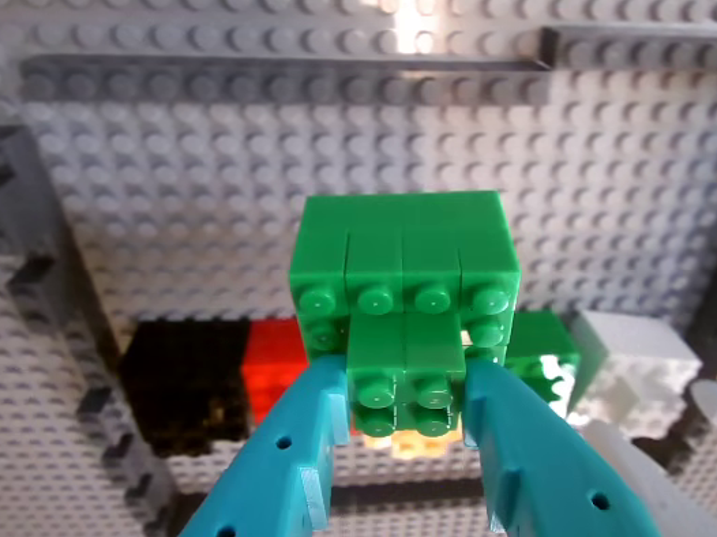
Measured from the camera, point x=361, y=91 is 93 millimeters away.
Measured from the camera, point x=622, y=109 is 108 millimeters away.
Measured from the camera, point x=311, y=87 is 92 millimeters away.
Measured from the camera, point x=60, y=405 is 160 millimeters away.
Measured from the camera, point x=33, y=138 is 108 millimeters away.
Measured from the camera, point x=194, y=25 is 95 millimeters away.
